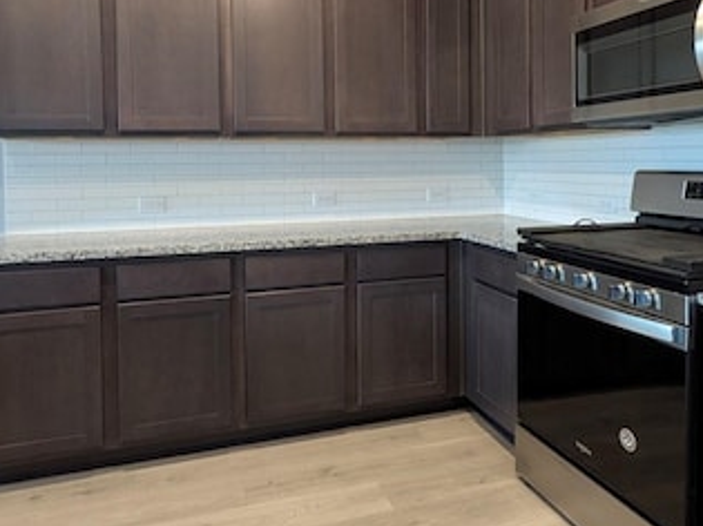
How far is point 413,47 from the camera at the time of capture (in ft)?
10.2

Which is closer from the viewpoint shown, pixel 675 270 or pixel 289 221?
pixel 675 270

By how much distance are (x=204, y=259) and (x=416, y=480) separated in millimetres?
1278

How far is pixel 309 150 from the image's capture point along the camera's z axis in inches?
132

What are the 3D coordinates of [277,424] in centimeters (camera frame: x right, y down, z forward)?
(-34, 72, 293)

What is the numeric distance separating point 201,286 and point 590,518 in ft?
5.65

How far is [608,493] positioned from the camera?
2053 millimetres

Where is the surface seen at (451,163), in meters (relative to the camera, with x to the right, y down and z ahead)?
(0.62, -0.63, 3.63)

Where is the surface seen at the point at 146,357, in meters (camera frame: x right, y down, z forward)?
(-0.88, 0.38, 2.68)

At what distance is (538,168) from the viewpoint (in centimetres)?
340

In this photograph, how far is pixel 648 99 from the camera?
2.00 metres

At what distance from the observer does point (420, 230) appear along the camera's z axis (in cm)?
301

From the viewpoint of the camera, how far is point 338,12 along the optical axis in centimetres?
294

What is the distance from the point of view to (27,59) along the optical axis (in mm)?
2548

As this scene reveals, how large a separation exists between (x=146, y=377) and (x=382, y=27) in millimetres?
2043

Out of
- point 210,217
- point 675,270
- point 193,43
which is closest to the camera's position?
point 675,270

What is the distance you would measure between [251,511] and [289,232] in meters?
1.22

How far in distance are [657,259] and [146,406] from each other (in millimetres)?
2103

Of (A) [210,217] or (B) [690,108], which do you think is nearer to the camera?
(B) [690,108]

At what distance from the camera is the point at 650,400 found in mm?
1816

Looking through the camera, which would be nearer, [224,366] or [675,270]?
[675,270]

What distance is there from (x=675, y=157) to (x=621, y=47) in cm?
60

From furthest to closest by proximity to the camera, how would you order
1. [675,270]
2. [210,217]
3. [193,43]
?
[210,217] > [193,43] > [675,270]
